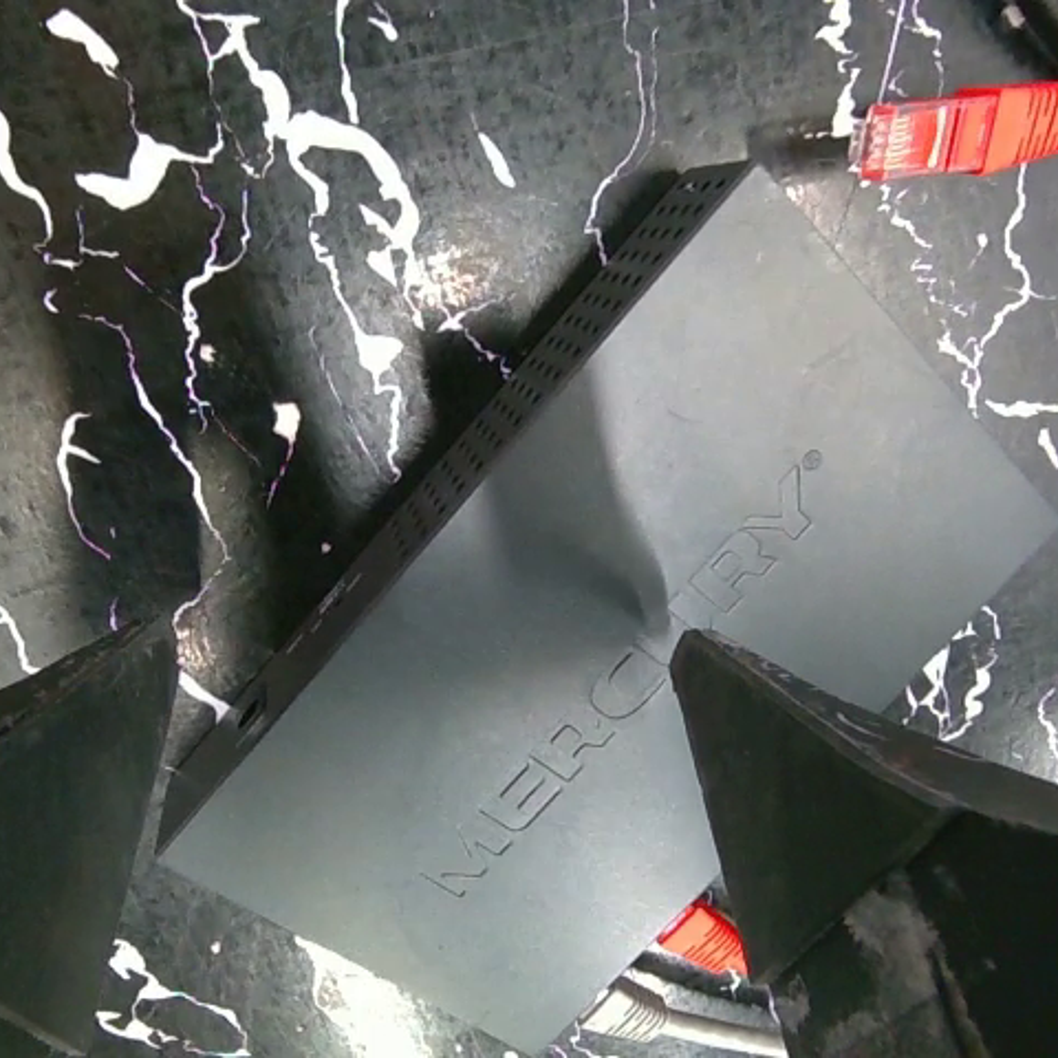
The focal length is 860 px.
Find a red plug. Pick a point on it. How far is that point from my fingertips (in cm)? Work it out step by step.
Where the fingertips would meet: pixel (430, 648), depth ~ 14.9 cm
Red plug: pixel (979, 131), depth ~ 14.3 cm
Ahead = object depth - fingertip depth = 14.3 - 14.9 = -0.6 cm
Right of the fingertips ~ 9.2 cm
Down from the fingertips ~ -8.8 cm
Distance = sqrt(ahead**2 + right**2 + down**2) = sqrt((-0.6)**2 + 9.2**2 + (-8.8)**2) = 12.7 cm
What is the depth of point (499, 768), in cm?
16.1
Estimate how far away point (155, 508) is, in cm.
16.0
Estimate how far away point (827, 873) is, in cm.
9.4
